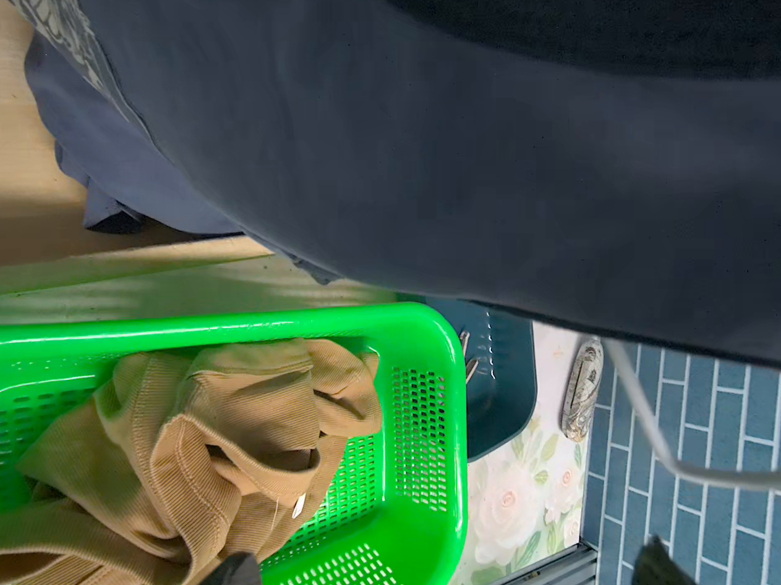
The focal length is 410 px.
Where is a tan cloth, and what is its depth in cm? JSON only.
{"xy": [186, 469], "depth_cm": 25.7}
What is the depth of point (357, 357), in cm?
38.0
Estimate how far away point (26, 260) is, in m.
0.27
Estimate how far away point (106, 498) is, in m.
0.25
